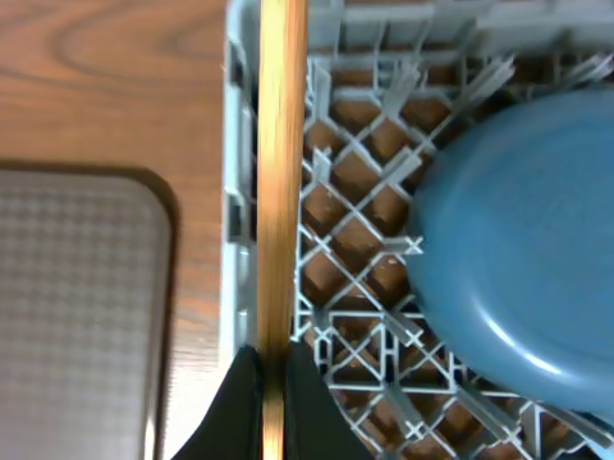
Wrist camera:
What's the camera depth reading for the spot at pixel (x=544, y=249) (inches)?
9.4
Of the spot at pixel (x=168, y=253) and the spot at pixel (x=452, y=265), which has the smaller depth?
spot at pixel (x=452, y=265)
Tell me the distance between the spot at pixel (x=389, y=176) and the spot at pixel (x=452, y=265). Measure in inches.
3.9
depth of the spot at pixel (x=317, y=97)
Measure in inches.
13.0
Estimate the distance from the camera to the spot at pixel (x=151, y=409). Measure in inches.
13.1
